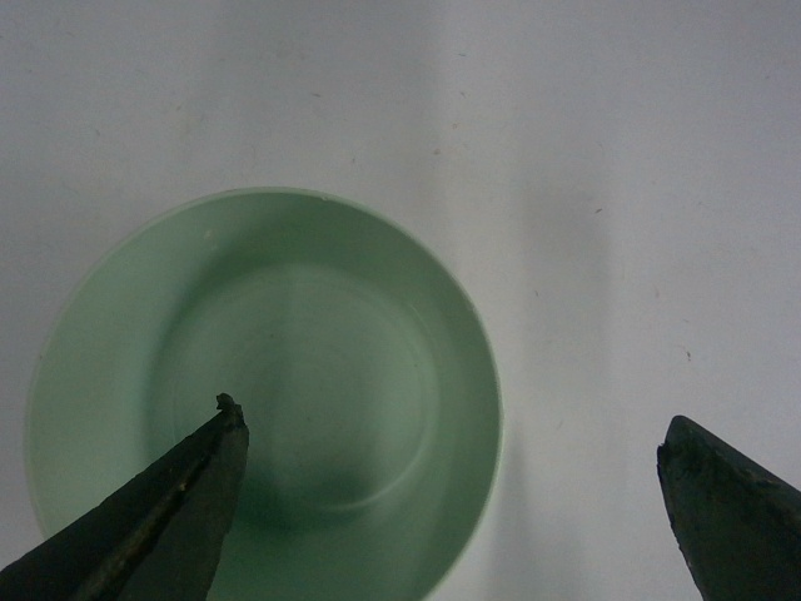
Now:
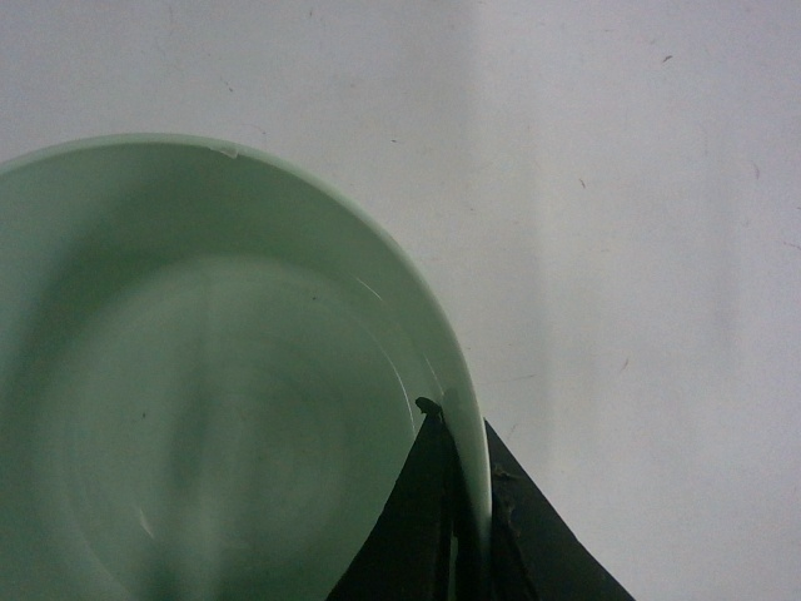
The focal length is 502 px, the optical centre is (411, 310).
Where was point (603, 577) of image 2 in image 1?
on the gripper
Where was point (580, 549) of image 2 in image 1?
on the gripper
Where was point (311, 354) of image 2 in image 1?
[337, 408]
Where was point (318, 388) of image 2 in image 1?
[341, 432]
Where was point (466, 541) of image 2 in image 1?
on the gripper
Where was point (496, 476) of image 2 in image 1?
on the gripper
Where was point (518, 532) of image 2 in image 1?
on the gripper
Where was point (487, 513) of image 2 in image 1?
on the gripper
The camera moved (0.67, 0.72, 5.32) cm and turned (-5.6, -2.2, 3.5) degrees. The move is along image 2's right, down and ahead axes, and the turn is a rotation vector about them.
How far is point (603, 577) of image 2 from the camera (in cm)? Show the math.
In image 1: it moves with the camera, so can't triangulate
Depth ~ 6.1 cm
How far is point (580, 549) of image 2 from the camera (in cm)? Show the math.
In image 1: it moves with the camera, so can't triangulate
Depth ~ 6.5 cm
